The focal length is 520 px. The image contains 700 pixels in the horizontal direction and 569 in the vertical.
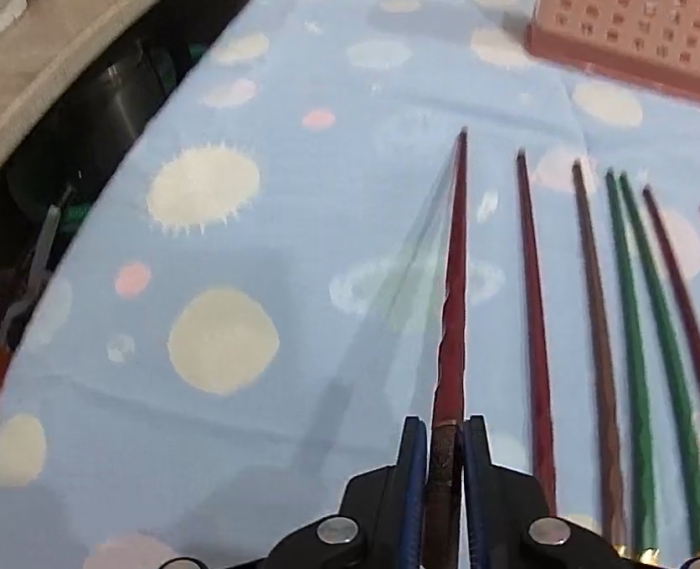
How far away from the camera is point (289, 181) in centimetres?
25.8

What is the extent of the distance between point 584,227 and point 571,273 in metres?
0.030

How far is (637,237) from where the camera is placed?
227mm

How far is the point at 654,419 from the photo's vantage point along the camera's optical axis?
17.6cm

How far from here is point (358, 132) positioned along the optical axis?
0.914ft

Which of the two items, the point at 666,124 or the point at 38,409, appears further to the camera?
the point at 666,124

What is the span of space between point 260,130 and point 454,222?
12.8 centimetres

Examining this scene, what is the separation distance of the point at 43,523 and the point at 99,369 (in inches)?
2.78

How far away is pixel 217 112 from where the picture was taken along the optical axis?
29.8 centimetres

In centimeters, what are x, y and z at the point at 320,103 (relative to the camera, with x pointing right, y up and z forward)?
(-2.0, 10.8, 29.7)

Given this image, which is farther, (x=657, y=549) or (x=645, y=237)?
(x=645, y=237)

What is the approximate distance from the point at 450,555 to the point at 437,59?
309 millimetres

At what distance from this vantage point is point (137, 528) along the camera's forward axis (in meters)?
0.164

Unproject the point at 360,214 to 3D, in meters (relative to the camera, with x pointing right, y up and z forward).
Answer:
(0.005, 0.033, 0.244)

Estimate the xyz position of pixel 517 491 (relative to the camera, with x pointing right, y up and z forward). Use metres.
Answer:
(0.030, -0.039, 0.086)

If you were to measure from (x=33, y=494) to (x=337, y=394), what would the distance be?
0.138 m

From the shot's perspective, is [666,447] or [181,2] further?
[181,2]

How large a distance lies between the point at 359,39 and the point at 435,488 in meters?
0.322

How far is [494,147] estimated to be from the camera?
268 millimetres

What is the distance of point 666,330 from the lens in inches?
7.66

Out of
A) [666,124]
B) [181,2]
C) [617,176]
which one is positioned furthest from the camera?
[181,2]

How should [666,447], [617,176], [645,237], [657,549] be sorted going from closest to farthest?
[657,549] < [666,447] < [645,237] < [617,176]

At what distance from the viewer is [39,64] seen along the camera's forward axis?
24.2 cm
